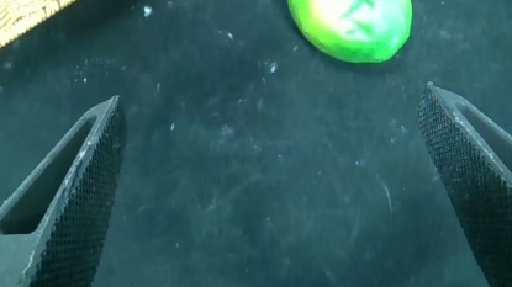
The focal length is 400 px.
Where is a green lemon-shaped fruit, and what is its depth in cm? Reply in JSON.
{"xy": [349, 3], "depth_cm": 23.0}
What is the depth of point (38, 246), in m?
0.072
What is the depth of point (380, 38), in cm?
24.0
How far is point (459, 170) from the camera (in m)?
0.099
